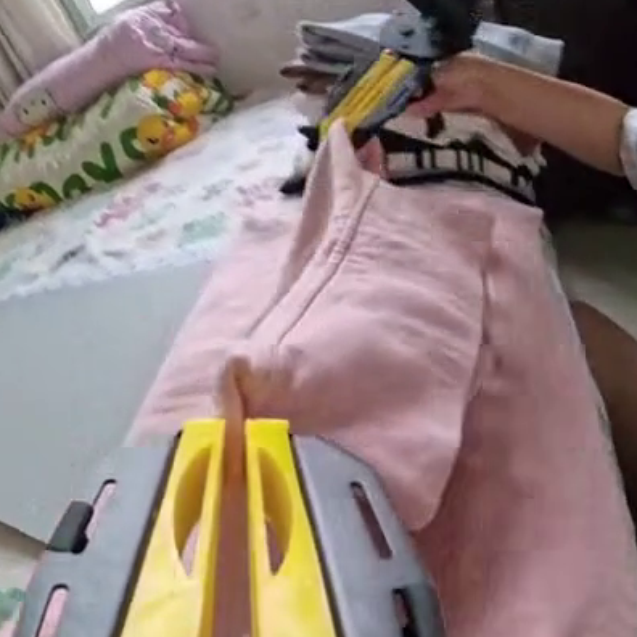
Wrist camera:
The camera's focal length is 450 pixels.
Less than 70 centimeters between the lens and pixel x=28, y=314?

Nope

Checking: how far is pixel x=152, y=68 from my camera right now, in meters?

About 2.386 meters

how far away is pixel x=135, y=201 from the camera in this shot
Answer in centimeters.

About 187.2 centimeters

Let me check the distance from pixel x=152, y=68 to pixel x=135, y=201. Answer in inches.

About 44.1 inches

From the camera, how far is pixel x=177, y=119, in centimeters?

About 245.7 centimeters

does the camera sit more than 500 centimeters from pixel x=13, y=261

Nope

